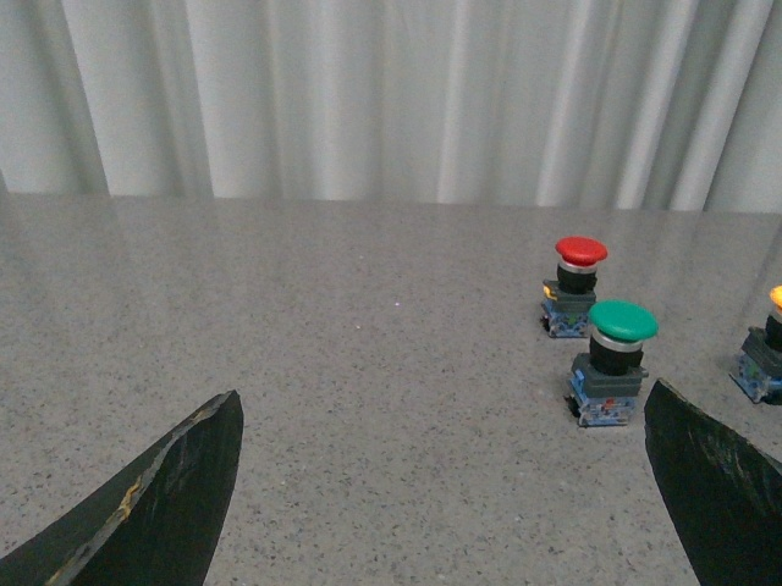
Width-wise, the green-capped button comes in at 35mm.
